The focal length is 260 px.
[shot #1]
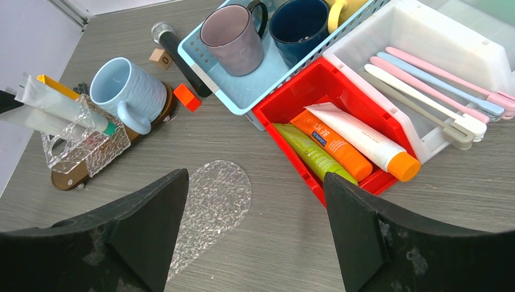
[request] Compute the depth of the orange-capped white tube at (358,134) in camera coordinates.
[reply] Roughly 31.2 cm.
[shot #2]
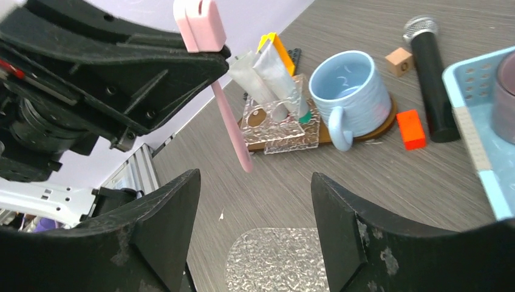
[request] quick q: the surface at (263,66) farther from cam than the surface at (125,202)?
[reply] No.
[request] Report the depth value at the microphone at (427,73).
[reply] Roughly 38.0 cm.
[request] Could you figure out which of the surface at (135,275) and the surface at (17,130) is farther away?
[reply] The surface at (17,130).
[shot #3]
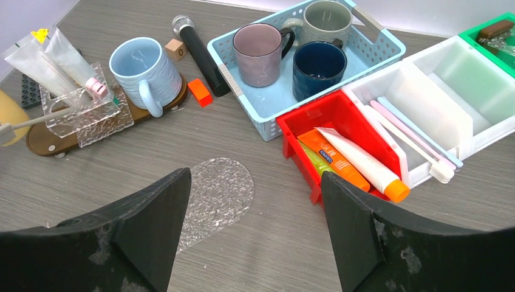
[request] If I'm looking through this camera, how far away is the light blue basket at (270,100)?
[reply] Roughly 51.2 cm.
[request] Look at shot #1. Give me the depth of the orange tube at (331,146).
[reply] Roughly 33.6 cm.
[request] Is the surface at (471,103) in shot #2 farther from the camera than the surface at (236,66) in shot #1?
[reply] No.
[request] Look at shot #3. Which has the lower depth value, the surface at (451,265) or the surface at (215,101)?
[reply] The surface at (451,265).
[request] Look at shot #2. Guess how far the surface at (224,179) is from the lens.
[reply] Roughly 53.4 cm.
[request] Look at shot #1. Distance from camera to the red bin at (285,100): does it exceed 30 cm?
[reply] Yes.
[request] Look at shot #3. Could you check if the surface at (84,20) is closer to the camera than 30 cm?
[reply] No.
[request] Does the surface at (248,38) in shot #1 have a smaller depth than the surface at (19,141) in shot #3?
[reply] Yes.
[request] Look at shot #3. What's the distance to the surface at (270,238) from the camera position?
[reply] Roughly 39.6 cm.
